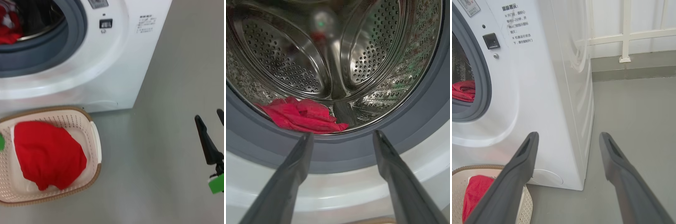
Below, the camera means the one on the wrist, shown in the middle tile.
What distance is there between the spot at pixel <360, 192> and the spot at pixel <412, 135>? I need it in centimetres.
Approximately 14.1 cm.
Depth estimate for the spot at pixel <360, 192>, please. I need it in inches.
Maybe 10.5 in.
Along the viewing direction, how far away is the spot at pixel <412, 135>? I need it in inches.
About 8.0 in from the camera.
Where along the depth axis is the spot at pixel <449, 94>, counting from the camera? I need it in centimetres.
17.3 cm from the camera.
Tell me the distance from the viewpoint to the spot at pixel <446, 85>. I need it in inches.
7.0 in or so.
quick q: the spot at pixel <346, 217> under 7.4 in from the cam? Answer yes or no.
no
